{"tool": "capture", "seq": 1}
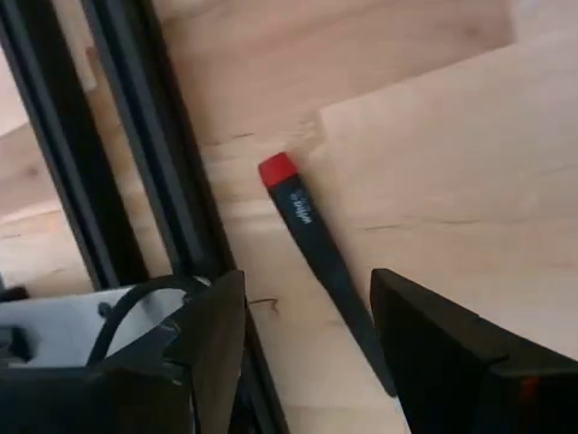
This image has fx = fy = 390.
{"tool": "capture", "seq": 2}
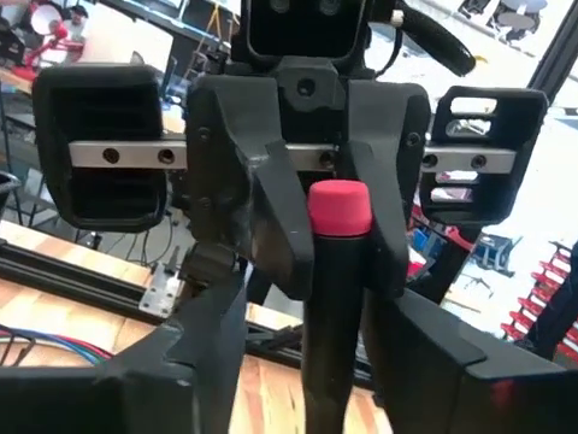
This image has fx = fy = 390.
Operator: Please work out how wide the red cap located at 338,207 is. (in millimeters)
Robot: 14 mm
